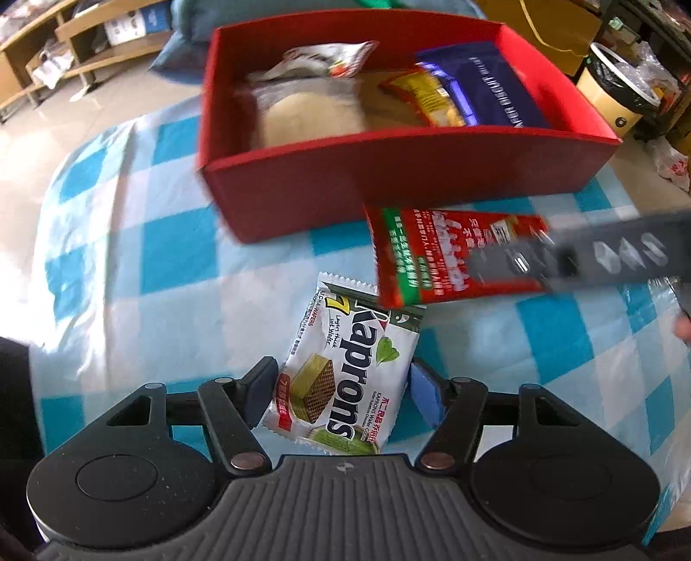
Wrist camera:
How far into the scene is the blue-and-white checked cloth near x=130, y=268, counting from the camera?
Close to 18.0 cm.
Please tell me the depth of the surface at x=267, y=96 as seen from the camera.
I'd say 15.8 cm.
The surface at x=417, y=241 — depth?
Roughly 17.5 cm from the viewpoint.
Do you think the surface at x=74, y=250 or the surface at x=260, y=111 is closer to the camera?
That would be the surface at x=260, y=111.
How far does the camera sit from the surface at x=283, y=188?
The surface at x=283, y=188 sits about 15.0 cm away.
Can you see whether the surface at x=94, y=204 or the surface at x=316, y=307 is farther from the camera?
The more distant is the surface at x=94, y=204.
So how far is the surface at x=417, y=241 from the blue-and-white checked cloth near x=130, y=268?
Approximately 18.4 cm.
